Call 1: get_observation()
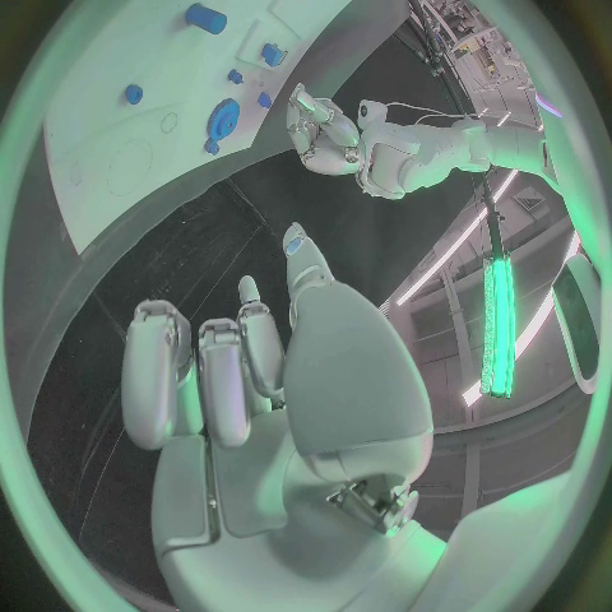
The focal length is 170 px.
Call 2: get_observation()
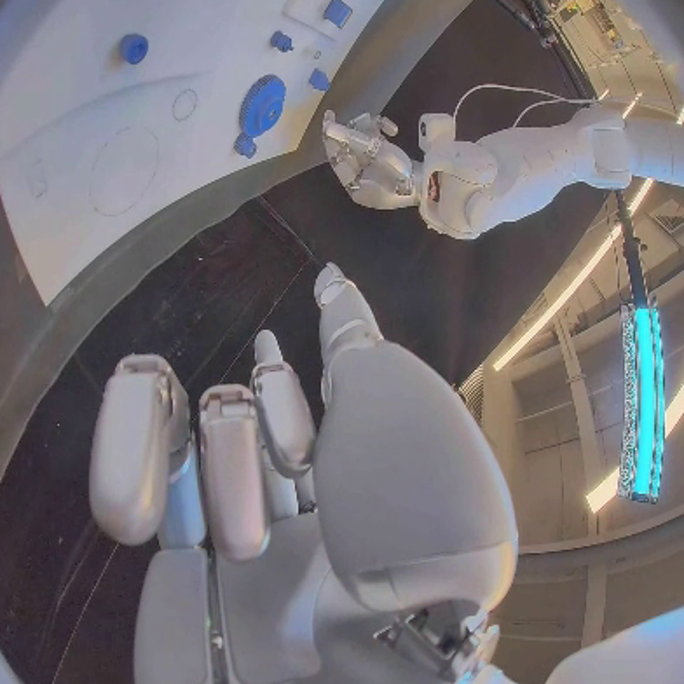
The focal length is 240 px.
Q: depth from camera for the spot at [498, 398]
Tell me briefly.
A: 6.2 ft.
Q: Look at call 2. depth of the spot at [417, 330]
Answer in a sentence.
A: I'd estimate 4.1 ft.
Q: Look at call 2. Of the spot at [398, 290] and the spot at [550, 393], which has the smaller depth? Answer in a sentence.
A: That would be the spot at [398, 290].
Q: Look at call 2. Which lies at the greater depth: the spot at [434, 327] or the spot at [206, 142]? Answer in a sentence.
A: My answer is the spot at [434, 327].
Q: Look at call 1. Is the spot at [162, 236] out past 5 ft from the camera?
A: no
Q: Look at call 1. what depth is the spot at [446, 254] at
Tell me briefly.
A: About 5.9 ft.
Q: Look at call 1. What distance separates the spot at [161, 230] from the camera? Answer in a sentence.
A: I'd estimate 2.0 ft.
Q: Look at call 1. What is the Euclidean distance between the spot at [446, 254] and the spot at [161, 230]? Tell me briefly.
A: Estimated: 9.5 ft.
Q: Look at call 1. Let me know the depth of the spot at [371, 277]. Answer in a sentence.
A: The depth is 4.1 ft.
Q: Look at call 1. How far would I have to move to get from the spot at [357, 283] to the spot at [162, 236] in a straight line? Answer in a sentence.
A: It comes to 4.2 ft.
